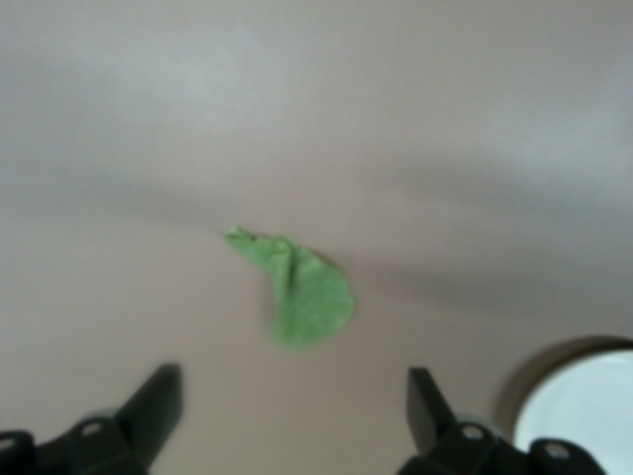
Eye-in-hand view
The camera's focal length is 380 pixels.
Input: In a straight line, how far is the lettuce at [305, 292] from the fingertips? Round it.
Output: Estimated at 22 cm.
